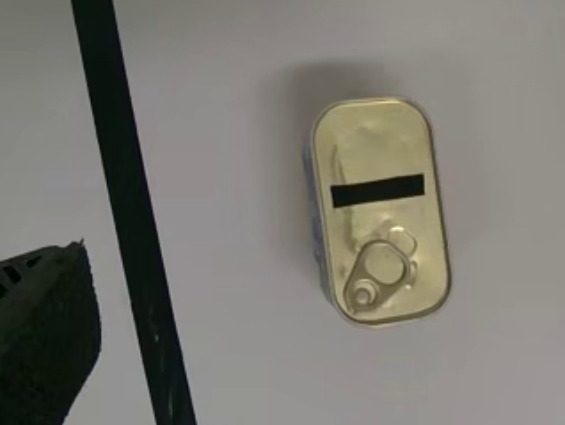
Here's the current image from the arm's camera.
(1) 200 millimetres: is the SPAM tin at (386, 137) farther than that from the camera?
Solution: yes
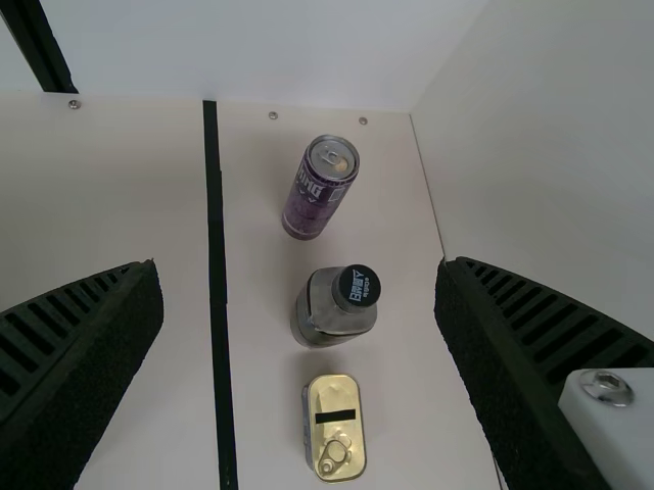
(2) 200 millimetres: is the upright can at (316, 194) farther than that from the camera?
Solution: yes
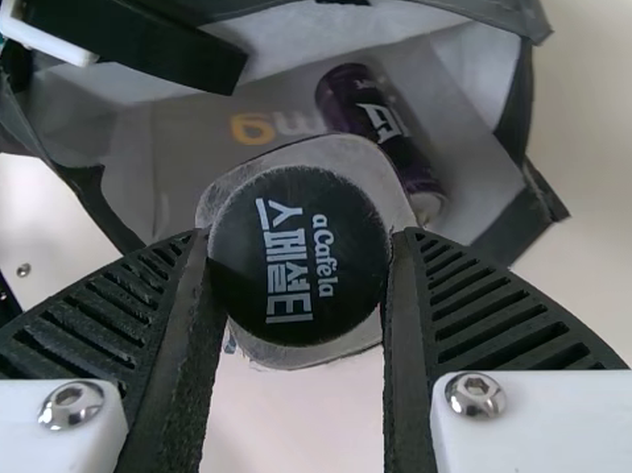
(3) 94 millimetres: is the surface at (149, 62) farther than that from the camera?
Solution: yes
